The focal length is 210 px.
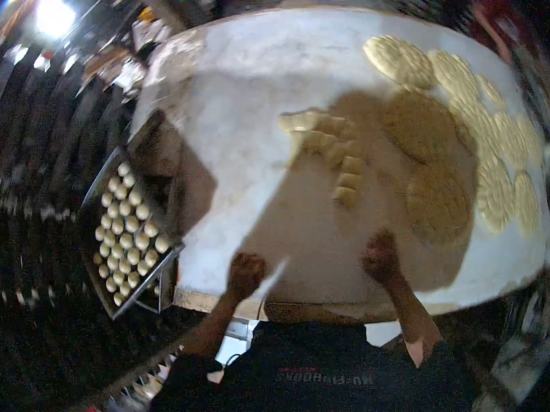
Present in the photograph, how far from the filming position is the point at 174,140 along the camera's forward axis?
625 mm

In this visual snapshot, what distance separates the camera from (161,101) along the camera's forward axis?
663 millimetres

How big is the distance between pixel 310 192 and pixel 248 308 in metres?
0.352

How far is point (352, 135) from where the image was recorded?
1.664 feet

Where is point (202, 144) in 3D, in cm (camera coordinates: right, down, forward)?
(-22.0, -19.2, 60.6)

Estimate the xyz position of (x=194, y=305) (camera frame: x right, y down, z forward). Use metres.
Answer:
(-0.243, 0.306, 0.564)

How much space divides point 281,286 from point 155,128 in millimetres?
687

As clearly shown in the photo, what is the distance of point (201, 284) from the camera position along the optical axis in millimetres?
540

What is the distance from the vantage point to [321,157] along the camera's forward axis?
0.531 meters

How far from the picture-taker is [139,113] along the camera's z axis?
2.200ft

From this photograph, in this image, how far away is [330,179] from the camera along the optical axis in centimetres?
52.5

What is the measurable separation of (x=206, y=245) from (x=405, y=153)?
60.2cm

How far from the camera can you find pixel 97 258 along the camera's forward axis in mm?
528

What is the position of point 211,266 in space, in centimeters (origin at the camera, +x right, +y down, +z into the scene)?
(-17.4, 16.6, 54.7)

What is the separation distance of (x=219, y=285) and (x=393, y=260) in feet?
1.507

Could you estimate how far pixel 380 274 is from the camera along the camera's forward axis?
1.501 ft

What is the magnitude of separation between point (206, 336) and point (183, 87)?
83.6 centimetres

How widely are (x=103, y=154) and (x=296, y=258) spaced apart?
0.749 metres
